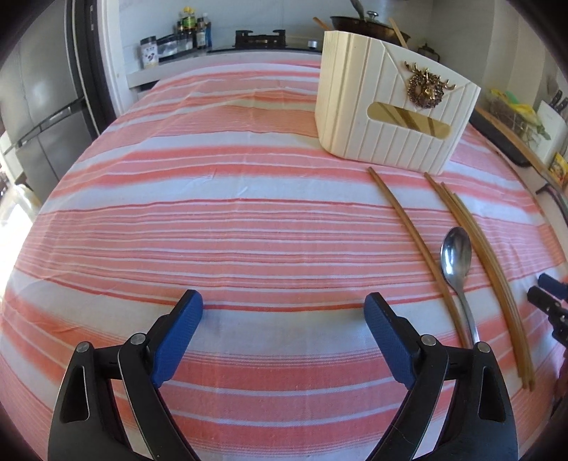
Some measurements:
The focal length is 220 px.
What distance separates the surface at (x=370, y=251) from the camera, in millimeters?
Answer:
138mm
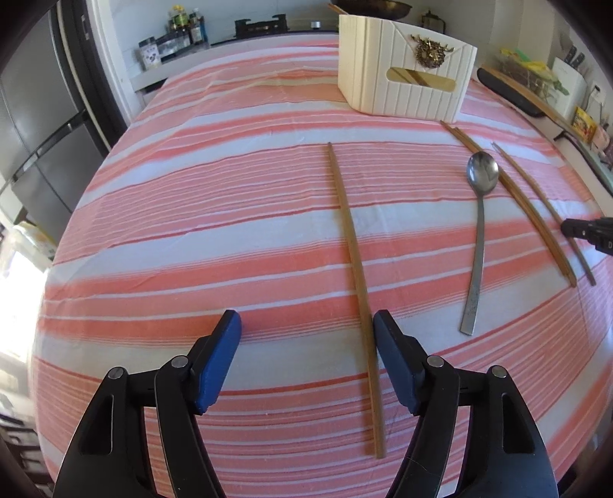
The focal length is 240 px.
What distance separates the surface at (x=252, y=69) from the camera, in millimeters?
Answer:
373mm
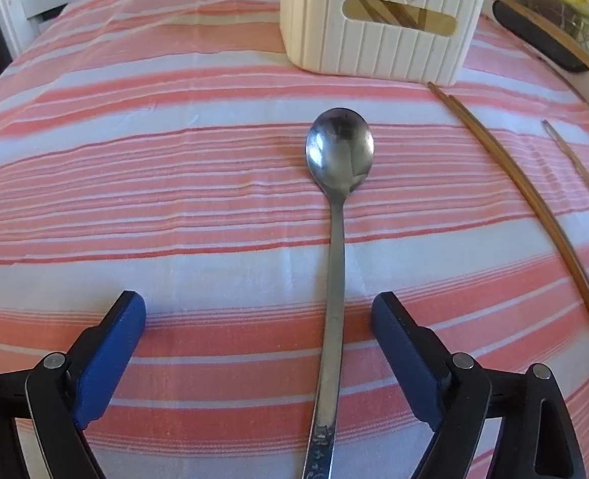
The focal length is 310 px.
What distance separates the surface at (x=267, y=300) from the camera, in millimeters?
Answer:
118mm
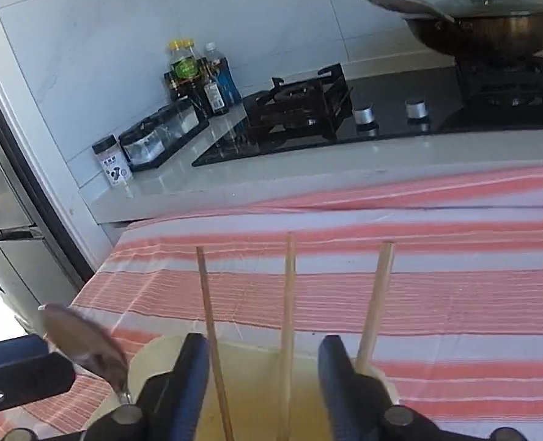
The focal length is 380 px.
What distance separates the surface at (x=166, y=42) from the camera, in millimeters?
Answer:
1000mm
